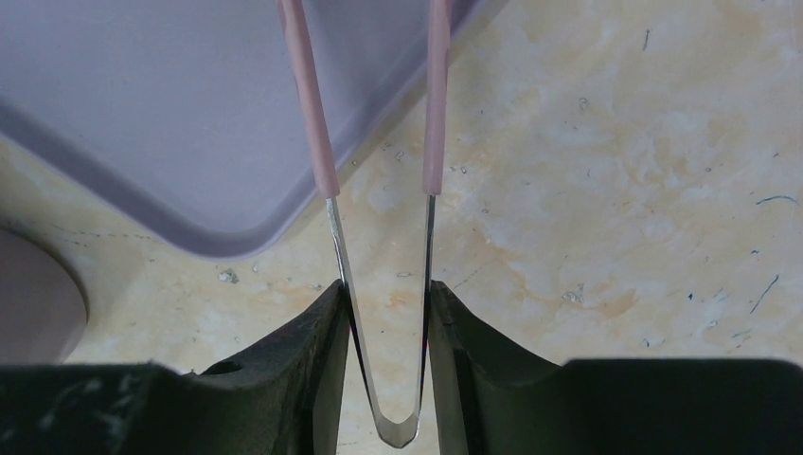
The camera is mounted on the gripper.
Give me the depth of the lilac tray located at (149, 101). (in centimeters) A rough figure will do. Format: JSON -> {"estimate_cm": 16}
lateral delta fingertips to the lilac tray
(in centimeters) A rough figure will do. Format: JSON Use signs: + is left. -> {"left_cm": 10}
